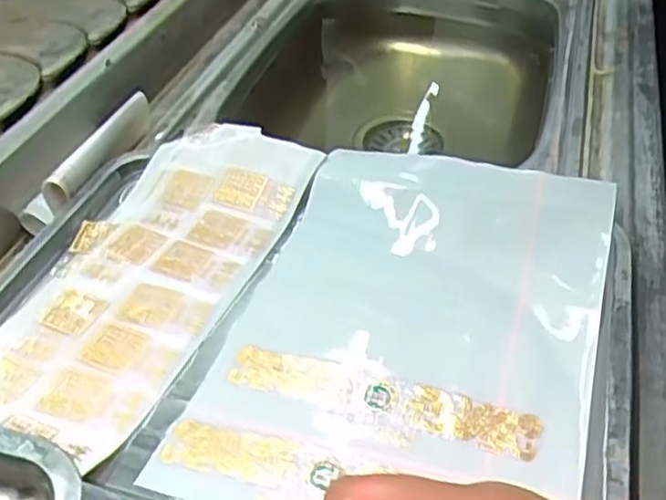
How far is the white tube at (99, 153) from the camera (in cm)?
55.9
